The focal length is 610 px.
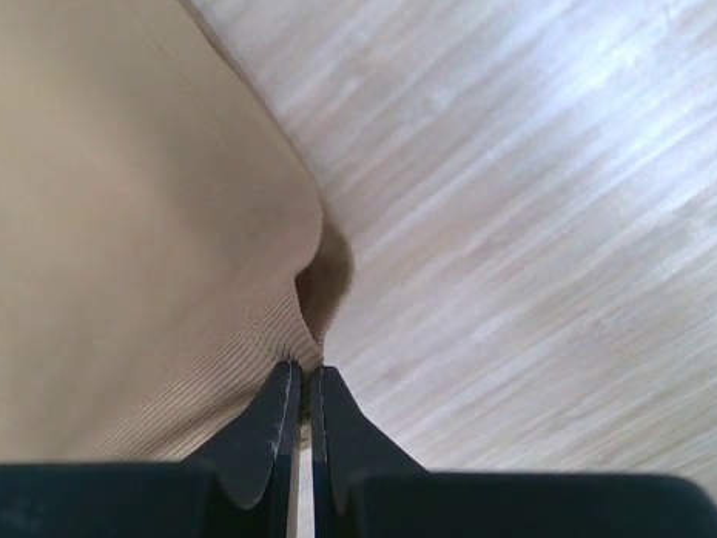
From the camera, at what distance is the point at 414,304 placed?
0.204m

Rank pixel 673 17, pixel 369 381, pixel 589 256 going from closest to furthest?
1. pixel 673 17
2. pixel 589 256
3. pixel 369 381

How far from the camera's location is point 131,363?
216 millimetres

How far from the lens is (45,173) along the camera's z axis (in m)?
0.195

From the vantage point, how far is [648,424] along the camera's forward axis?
0.213m

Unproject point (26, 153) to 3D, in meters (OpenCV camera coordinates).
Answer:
(-0.109, -0.038, 0.193)

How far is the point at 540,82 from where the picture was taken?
17.9cm

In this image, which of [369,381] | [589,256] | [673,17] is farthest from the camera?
[369,381]

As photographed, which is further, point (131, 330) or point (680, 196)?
point (131, 330)

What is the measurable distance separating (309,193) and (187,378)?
7.5cm

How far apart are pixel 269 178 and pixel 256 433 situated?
0.110m

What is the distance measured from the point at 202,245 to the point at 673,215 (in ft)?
0.482

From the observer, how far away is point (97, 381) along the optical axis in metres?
0.221

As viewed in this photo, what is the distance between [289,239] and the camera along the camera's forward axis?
19.5 centimetres

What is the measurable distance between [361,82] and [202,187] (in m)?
0.059

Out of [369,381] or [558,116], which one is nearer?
[558,116]

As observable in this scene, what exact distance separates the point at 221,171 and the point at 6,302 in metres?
0.099

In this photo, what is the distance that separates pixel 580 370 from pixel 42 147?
19.4 cm

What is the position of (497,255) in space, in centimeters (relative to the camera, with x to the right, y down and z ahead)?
(4.4, -0.4, 19.7)

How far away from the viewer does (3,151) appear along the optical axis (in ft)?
0.636

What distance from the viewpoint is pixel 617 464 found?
0.720ft

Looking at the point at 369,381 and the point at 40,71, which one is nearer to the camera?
the point at 40,71

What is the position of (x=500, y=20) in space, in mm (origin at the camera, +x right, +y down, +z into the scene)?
(39, -69, 174)
